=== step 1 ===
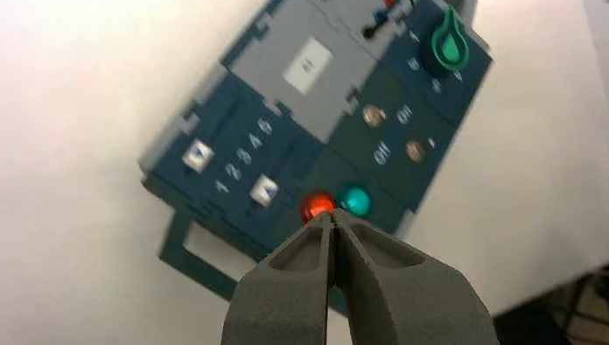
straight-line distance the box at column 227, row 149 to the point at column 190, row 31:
147 mm
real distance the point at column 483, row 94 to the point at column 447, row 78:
165 mm
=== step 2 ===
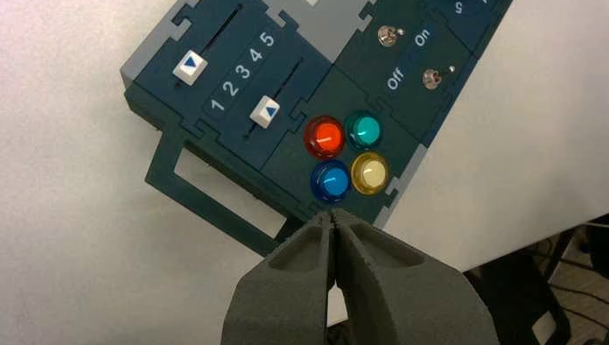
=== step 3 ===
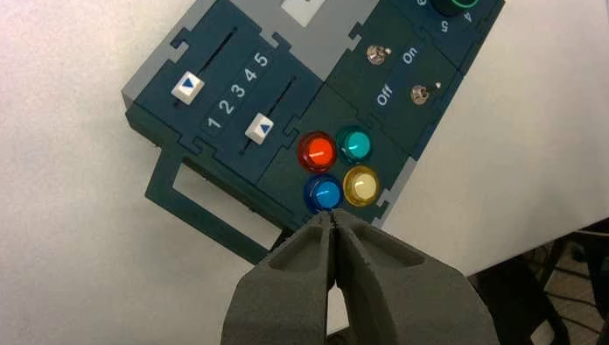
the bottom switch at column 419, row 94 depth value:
332 mm
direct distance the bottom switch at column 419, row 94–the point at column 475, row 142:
180 mm
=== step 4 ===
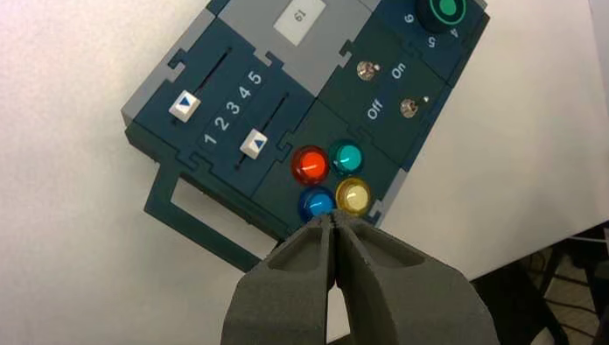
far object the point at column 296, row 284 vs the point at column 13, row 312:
The point at column 13, row 312
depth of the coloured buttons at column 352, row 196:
313 mm
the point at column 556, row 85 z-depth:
558 mm
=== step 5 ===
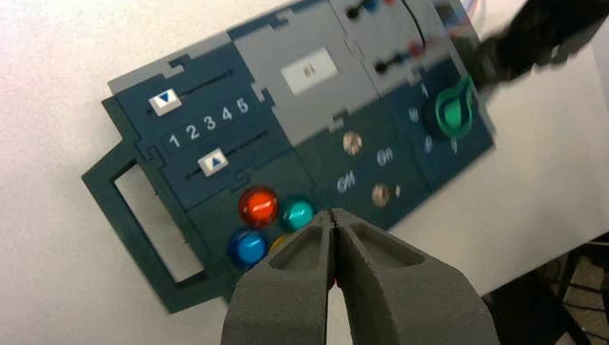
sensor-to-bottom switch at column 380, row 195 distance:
343 mm
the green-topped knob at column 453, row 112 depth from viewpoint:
359 mm
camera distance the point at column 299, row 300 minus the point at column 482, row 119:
-318 mm
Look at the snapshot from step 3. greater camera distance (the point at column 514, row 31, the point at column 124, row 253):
The point at column 514, row 31
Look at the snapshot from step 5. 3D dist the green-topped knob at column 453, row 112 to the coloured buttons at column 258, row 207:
208 mm
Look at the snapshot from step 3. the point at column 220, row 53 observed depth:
267 mm
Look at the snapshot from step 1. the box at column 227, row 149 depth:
295 mm
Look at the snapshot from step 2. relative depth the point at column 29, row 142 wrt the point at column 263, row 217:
-68 mm
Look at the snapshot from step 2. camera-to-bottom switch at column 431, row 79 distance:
316 mm
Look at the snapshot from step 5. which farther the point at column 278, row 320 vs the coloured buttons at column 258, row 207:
The coloured buttons at column 258, row 207
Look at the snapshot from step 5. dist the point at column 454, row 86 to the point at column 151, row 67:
280 mm
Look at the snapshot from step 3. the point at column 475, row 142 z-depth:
470 mm
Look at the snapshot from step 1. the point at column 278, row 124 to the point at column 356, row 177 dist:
82 mm
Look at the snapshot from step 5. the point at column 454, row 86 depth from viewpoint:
374 mm
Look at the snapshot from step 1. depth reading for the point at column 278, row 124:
312 mm
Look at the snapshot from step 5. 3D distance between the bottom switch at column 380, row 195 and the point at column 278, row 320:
281 mm
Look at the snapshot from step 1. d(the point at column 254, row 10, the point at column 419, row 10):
168 mm
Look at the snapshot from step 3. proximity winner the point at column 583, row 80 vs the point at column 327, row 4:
The point at column 327, row 4
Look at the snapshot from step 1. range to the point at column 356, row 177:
332 mm
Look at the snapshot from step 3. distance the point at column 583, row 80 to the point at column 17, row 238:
714 mm
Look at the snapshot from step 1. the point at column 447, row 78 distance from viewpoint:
379 mm
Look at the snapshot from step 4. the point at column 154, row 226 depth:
336 mm
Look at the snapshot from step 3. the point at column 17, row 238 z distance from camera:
288 mm
